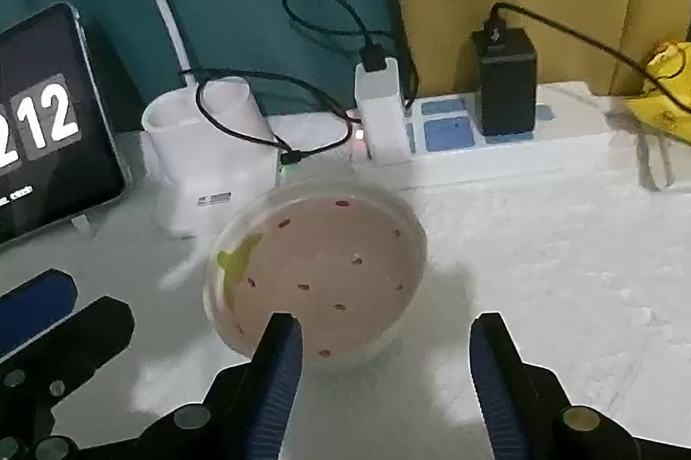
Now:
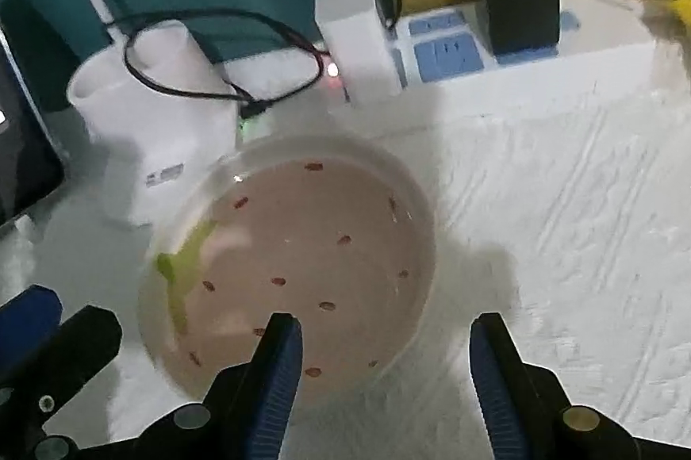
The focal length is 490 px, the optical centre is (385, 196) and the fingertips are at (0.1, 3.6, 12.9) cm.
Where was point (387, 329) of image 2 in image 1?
[381, 327]
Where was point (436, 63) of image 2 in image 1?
[439, 137]
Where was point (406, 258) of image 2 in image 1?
[403, 277]
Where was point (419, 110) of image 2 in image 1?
[422, 172]
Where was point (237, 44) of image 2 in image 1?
[284, 103]
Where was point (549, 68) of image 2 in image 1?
[525, 148]
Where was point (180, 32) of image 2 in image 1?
[243, 88]
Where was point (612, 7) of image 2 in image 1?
[581, 103]
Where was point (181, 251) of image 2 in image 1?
[234, 252]
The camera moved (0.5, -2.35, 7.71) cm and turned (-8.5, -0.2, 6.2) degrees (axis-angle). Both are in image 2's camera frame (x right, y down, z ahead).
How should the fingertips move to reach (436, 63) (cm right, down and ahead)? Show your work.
Same point in image 1: (439, 137)
Lens distortion: small
Without the rotation = (439, 137) rotated by (8.5, 0.2, -6.2) degrees = (431, 56)
Disparity in y = 56 - 63 = -7 px, too small to triangulate
Estimated depth ≈ 25.7 cm
Right of the camera ≈ 2.8 cm
Down from the camera ≈ -7.2 cm
Offset = (right, down, depth) - fingertips = (2.8, -7.2, 25.7) - (0.1, 3.6, 12.9) = (2.7, -10.8, 12.8) cm
Between the fingers? no
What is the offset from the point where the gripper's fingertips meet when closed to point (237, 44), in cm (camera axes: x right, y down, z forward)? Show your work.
Same point in image 1: (284, 103)
Lens distortion: too large to triangulate
Estimated depth ≈ 31.4 cm
Right of the camera ≈ -10.1 cm
Down from the camera ≈ -10.4 cm
Offset = (right, down, depth) - fingertips = (-10.1, -10.4, 31.4) - (0.1, 3.6, 12.9) = (-10.2, -14.0, 18.5) cm
Between the fingers? no
